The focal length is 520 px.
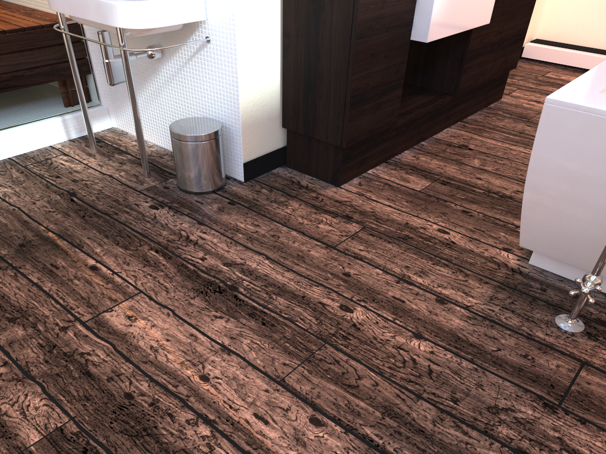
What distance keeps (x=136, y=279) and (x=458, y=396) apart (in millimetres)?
1087

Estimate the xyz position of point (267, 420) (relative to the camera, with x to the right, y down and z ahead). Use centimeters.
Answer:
(-9, 44, 133)

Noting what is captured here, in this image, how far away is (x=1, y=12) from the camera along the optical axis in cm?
230

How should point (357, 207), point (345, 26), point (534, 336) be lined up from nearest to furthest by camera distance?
point (534, 336), point (345, 26), point (357, 207)

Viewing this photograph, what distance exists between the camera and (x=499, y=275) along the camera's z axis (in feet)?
6.07

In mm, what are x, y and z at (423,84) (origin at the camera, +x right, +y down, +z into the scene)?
(688, -936, 2994)

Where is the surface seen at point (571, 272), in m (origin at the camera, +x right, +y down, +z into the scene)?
(0.91, 0.08, 1.78)

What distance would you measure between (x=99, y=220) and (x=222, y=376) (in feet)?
3.24

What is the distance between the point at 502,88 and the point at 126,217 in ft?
8.51

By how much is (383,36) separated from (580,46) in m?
3.03

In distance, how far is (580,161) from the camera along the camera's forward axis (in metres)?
1.44

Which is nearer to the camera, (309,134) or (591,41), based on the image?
(309,134)

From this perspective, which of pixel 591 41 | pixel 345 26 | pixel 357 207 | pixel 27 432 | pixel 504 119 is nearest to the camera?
pixel 27 432

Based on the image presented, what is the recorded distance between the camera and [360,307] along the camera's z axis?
1.69 metres

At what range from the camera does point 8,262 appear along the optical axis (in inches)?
72.2

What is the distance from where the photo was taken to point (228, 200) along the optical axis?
88.7 inches

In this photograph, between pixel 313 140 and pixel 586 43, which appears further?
pixel 586 43

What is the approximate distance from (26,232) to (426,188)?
66.1 inches

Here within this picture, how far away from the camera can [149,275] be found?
180cm

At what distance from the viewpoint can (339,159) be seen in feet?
7.56

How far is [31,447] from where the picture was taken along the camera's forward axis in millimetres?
1249

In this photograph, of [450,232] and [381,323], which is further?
[450,232]

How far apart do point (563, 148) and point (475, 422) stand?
784mm
